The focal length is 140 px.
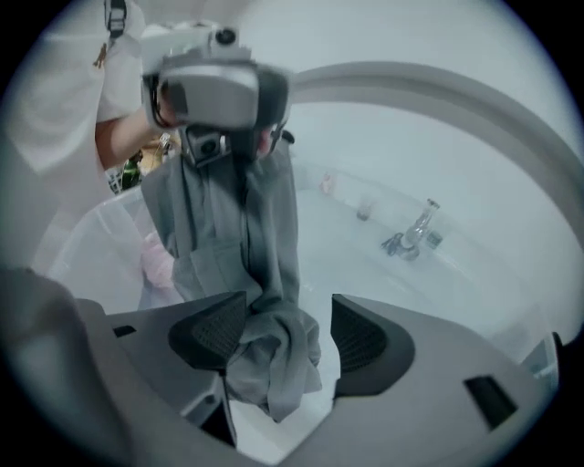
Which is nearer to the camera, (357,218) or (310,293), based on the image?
(310,293)

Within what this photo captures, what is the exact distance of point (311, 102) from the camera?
0.713 meters

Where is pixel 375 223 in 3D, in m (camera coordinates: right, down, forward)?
(0.457, -0.033, 0.667)

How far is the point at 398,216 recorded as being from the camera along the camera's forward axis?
0.592m

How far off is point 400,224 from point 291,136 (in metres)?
0.785

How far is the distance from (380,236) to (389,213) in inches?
6.06

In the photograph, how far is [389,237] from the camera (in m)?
0.585

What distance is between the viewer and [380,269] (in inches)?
17.46

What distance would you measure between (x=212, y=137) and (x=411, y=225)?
0.808 meters

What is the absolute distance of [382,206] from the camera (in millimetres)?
645

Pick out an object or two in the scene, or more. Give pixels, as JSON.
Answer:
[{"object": "garment", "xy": [229, 220]}]

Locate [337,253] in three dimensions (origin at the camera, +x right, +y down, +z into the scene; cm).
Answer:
(17.9, 8.7, 50.1)

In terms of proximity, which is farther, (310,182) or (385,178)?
(310,182)

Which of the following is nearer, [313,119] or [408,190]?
[408,190]

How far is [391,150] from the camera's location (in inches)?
20.07

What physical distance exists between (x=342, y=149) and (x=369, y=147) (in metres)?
0.161

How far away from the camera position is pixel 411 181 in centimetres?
49.3

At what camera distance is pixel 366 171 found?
654 millimetres
